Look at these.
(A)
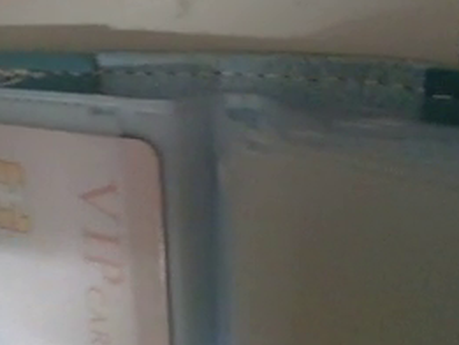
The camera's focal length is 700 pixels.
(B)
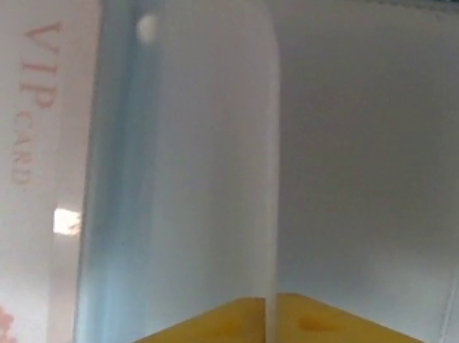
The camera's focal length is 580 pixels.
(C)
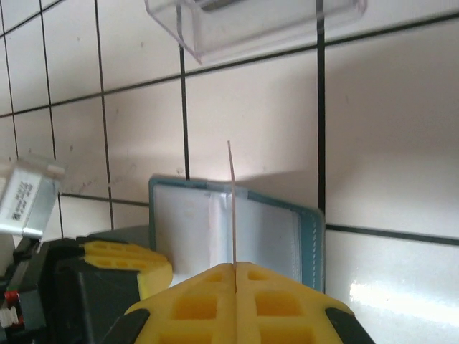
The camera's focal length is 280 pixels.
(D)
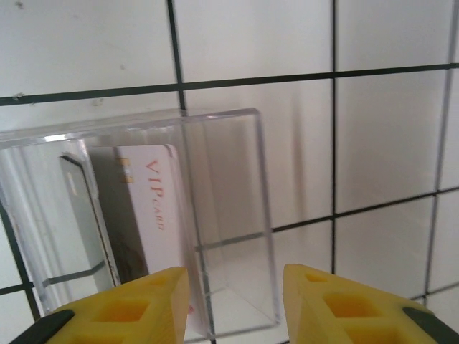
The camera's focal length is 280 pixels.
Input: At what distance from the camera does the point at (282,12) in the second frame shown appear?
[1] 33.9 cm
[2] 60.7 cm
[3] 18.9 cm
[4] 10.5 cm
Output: 4
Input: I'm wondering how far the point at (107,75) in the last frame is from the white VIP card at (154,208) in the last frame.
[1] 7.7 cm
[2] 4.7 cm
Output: 1
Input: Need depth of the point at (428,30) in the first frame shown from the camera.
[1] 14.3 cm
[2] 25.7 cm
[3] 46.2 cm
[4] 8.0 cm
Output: 4
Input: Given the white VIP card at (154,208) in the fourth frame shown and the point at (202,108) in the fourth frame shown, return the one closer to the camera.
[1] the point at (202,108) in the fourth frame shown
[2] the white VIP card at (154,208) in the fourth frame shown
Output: 2
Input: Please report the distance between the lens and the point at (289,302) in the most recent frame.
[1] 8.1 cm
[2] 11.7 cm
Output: 1
